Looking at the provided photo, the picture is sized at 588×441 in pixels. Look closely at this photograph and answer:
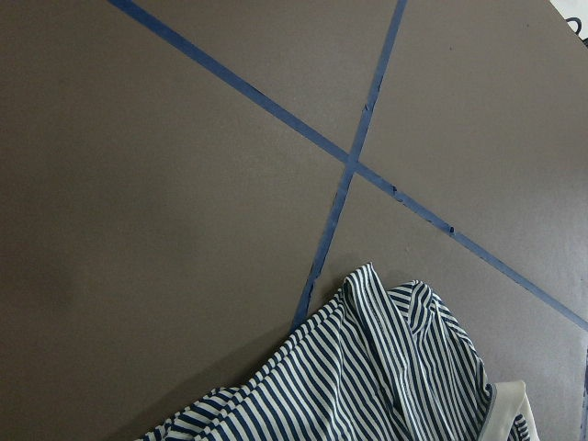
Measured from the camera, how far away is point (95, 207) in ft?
0.795

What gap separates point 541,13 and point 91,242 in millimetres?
620

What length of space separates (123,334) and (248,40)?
8.61 inches

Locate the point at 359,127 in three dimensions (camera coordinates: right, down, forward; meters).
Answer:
(0.055, -0.080, 0.358)

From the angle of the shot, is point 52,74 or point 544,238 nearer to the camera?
point 52,74

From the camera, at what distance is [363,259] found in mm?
339

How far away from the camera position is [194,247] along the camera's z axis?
26.9 cm

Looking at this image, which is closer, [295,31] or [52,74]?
[52,74]

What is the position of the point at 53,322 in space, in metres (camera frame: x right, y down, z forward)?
(-0.126, 0.052, 0.224)

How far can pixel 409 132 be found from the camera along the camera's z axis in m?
0.389

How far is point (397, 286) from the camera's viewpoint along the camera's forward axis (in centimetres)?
35.0

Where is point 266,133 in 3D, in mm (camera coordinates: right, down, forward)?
(-20, -65, 309)

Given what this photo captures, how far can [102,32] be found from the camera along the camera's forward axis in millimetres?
258

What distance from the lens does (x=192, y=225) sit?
0.888 ft

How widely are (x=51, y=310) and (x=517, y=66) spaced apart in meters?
0.540

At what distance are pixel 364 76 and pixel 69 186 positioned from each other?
9.93 inches

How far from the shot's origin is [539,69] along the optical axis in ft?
1.766

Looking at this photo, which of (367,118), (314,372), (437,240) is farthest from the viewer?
(437,240)

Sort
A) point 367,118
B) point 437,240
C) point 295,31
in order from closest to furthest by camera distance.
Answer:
point 295,31, point 367,118, point 437,240

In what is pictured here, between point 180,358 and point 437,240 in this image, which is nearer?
point 180,358

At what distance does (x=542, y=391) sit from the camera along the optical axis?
1.439 ft

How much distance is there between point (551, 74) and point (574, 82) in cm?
6.1

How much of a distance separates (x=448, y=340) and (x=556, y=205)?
26.0 centimetres
